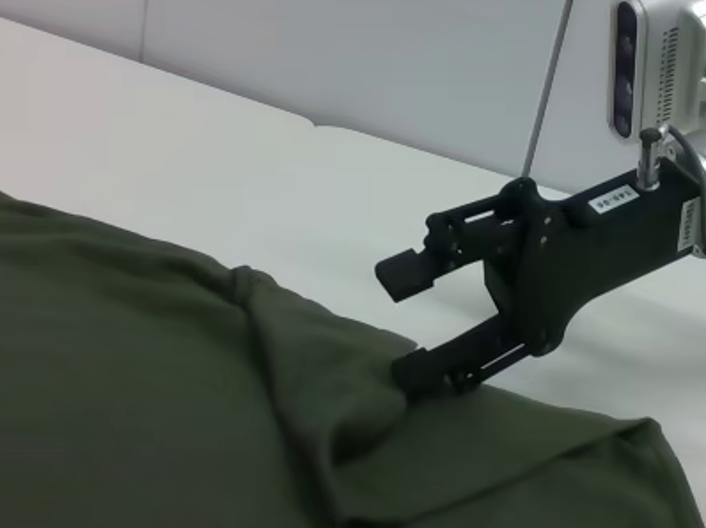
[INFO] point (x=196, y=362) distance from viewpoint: 49 centimetres.
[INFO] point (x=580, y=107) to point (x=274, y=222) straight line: 28 centimetres.
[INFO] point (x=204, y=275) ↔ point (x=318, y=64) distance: 38 centimetres.
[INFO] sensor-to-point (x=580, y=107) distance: 82 centimetres.
